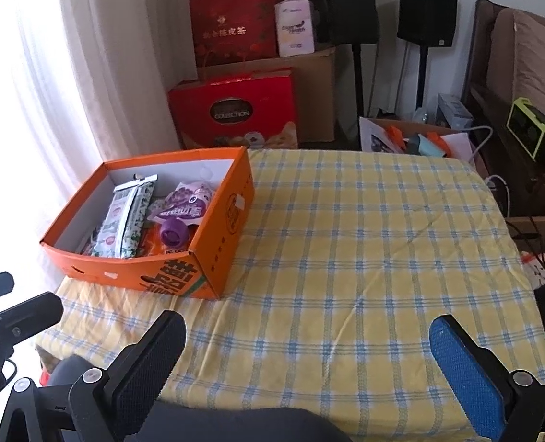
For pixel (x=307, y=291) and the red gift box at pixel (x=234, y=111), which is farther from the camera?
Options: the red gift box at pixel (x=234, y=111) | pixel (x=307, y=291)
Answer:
the red gift box at pixel (x=234, y=111)
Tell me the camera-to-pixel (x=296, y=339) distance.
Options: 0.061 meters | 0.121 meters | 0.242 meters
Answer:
0.242 meters
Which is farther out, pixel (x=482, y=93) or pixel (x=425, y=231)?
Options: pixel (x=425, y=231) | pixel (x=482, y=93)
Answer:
pixel (x=482, y=93)
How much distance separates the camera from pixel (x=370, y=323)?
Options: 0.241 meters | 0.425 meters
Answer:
0.241 meters
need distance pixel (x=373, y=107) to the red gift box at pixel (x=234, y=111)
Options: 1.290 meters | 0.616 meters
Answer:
0.616 meters
